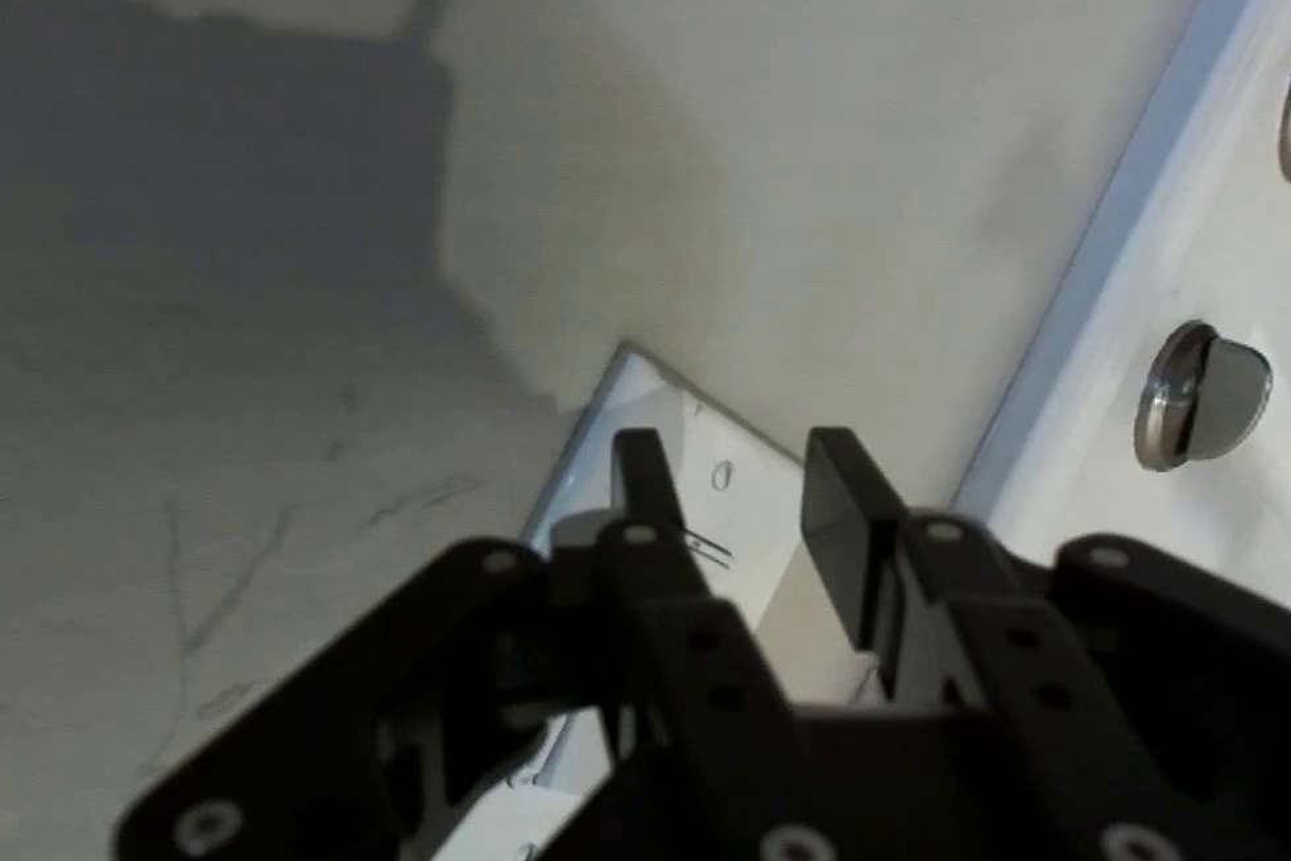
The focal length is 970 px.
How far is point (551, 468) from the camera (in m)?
0.202
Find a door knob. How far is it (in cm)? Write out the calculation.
Pixel: (1212, 375)
Edges: (1163, 471), (1232, 342)
Size in pixels = √((1232 - 1163)² + (471 - 342)²) = 146 px
Actual size ≈ 5.7 cm
Depth = focal length × actual size / size in pixels = 970 × 5.7 / 146 = 37.9 cm
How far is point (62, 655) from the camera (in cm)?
15.4
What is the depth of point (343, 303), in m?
0.167
